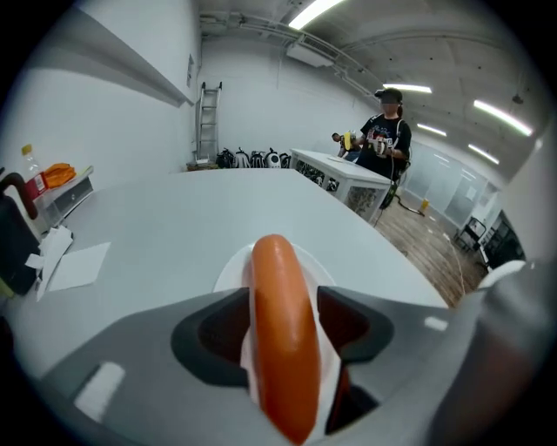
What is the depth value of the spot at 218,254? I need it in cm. Approx. 15.3cm
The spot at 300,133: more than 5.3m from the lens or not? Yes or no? No
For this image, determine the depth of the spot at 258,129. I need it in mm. Approx. 2395mm
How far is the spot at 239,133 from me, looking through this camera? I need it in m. Approx. 2.311m
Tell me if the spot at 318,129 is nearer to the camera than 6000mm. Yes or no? Yes
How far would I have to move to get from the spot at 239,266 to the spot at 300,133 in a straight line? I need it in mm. Approx. 3451mm
